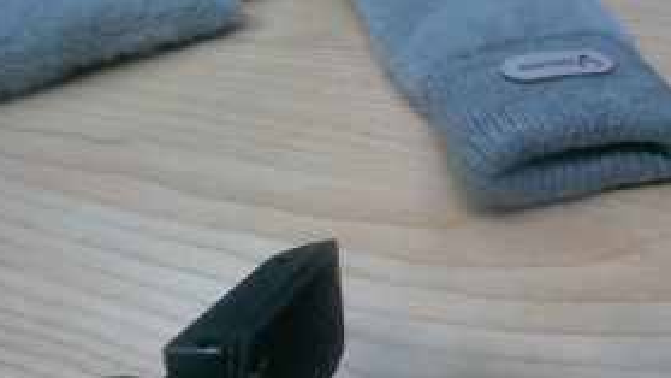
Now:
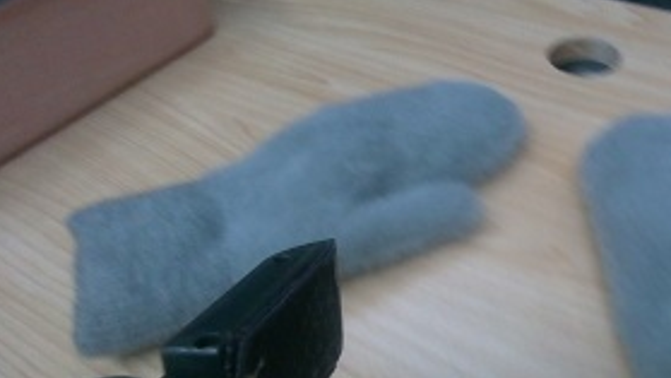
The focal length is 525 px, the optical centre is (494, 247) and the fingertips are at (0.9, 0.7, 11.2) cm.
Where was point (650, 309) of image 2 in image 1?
[403, 25]
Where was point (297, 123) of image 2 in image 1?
out of view
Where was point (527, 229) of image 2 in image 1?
[295, 24]
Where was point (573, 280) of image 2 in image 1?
[343, 49]
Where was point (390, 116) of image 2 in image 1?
out of view
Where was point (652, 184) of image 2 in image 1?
out of view
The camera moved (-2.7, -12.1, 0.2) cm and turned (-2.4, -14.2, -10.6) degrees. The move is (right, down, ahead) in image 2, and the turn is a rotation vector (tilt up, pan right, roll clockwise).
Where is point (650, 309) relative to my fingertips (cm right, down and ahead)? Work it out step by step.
In image 1: (403, 25)
Lens distortion: small
With the camera's turn undone = (403, 25) rotated by (2.4, 14.2, 10.6) degrees = (578, -2)
Parallax in y = -2 - 309 = -311 px
Pixels from centre = -2 - 247 = -249 px
Depth = (focal length · move down - pixels from centre · move ahead) / parallax = (525 · (-12.1) - (-249) · 0.2) / (-311) = (-6352.5 - (-49.8)) / (-311) = -6302.7 / (-311) = 20.3 cm
Right of the camera = (x - centre x) · depth / focal length = (650 - 494) · 20.3 / 525 = 6.0 cm
Down from the camera = (y - centre y) · depth / focal length = (309 - 247) · 20.3 / 525 = 2.4 cm
From the fingertips = (right, down, depth) - fingertips = (6.0, 2.4, 20.3) - (0.9, 0.7, 11.2) = (5.1, 1.7, 9.1) cm
Between the fingers? no
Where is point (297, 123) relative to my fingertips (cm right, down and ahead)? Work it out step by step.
In image 1: out of view, so can't triangulate
Depth by eye ≈ 27.2 cm
Right of the camera = (x - centre x) · depth / focal length = (297 - 494) · 27.2 / 525 = -10.2 cm
Down from the camera = (y - centre y) · depth / focal length = (123 - 247) · 27.2 / 525 = -6.4 cm
From the fingertips = (right, down, depth) - fingertips = (-10.2, -6.4, 27.2) - (0.9, 0.7, 11.2) = (-11.1, -7.1, 16.0) cm
Between the fingers? no
